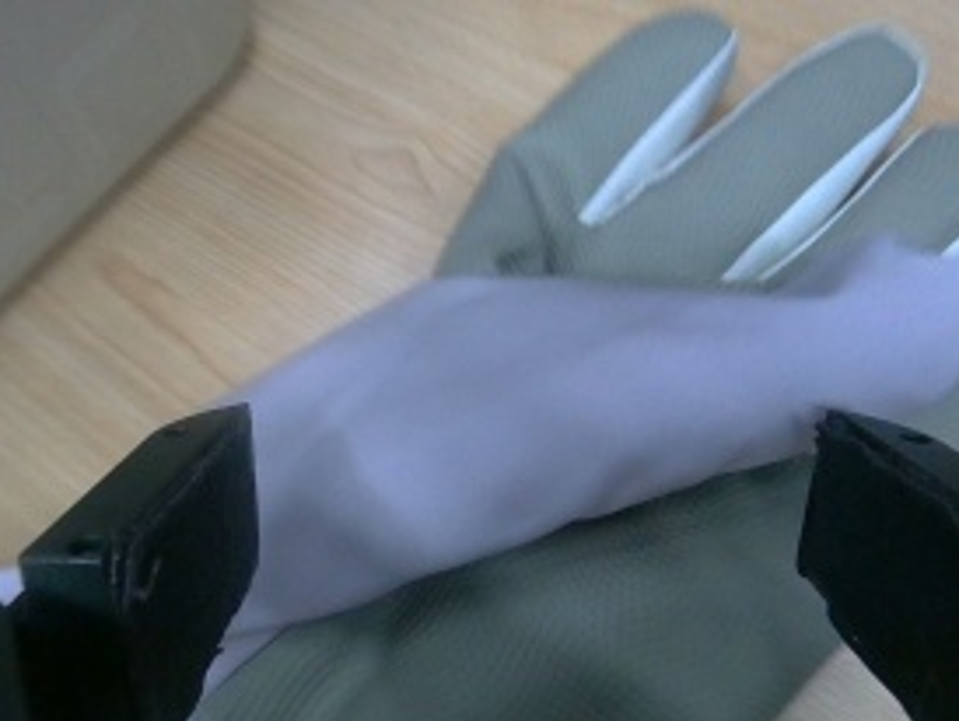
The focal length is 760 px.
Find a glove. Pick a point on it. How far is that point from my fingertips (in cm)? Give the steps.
Where the fingertips would meet: pixel (514, 463), depth ≈ 11.2 cm
Glove: pixel (533, 698), depth ≈ 12.5 cm
Ahead = object depth - fingertip depth = 12.5 - 11.2 = 1.3 cm
Right of the fingertips ≈ 0.4 cm
Down from the fingertips ≈ 4.0 cm
Total distance = √(ahead² + right² + down²) = √(1.3² + 0.4² + 4.0²) = 4.2 cm
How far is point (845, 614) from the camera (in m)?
0.087
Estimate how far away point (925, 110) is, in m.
0.183
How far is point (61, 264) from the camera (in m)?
0.171
